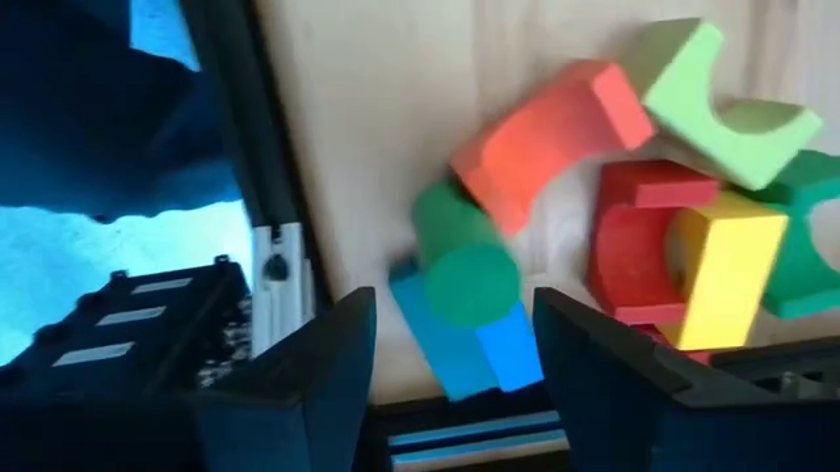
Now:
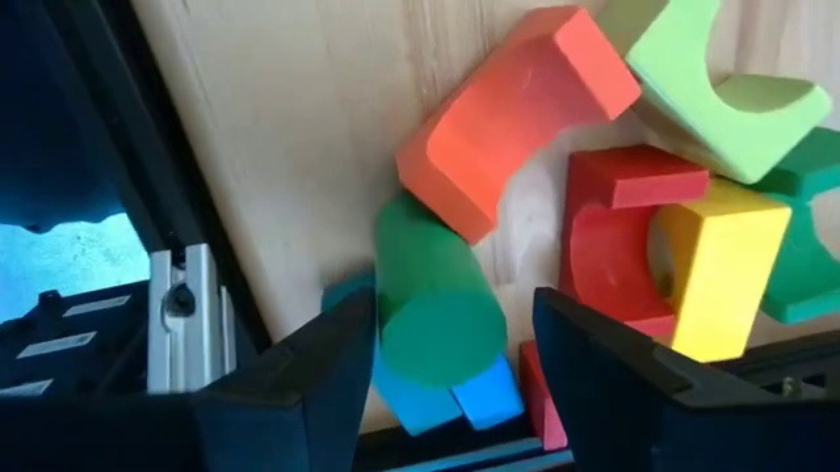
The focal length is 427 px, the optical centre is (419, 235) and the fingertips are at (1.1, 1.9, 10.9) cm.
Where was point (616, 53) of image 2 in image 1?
[635, 96]
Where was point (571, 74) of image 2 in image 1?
[600, 112]
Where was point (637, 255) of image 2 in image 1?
[655, 250]
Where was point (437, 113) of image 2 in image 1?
[492, 128]
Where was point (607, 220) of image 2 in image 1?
[630, 220]
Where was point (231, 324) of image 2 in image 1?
[312, 290]
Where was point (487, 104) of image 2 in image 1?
[532, 127]
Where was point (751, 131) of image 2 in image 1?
[751, 149]
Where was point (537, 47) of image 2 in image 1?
[576, 89]
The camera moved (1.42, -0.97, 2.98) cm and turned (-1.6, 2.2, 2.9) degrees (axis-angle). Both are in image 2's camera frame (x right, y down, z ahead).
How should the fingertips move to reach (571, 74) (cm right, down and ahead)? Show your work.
Match in image 1: (600, 112)
Lens distortion: small, but the parallax is too slight for a reliable depth
Estimated depth ≈ 9.9 cm
Right of the camera = (x - centre x) · depth / focal length = (571 - 419) · 9.9 / 427 = 3.5 cm
Down from the camera = (y - centre y) · depth / focal length = (74 - 235) · 9.9 / 427 = -3.7 cm
Offset = (right, down, depth) - fingertips = (3.5, -3.7, 9.9) - (1.1, 1.9, 10.9) = (2.4, -5.6, -1.0) cm
Is that point where the fingertips would close? no
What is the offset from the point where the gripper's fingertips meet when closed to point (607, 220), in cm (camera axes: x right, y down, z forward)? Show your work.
Match in image 1: (630, 220)
Lens distortion: small
With the camera's turn undone = (630, 220) rotated by (1.6, -2.2, -2.9) degrees = (609, 198)
Shift in y = 198 - 220 = -22 px
Pixels from centre = 198 - 235 = -37 px
Depth = (focal length · move down - pixels from centre · move ahead) / shift = (427 · (-0.97) - (-37) · 2.98) / (-22) = (-414.19 - (-110.26)) / (-22) = -303.93 / (-22) = 13.8 cm
Right of the camera = (x - centre x) · depth / focal length = (607 - 419) · 13.8 / 427 = 6.1 cm
Down from the camera = (y - centre y) · depth / focal length = (220 - 235) · 13.8 / 427 = -0.5 cm
Offset = (right, down, depth) - fingertips = (6.1, -0.5, 13.8) - (1.1, 1.9, 10.9) = (5.0, -2.4, 2.9) cm
Is that point where the fingertips would close? no
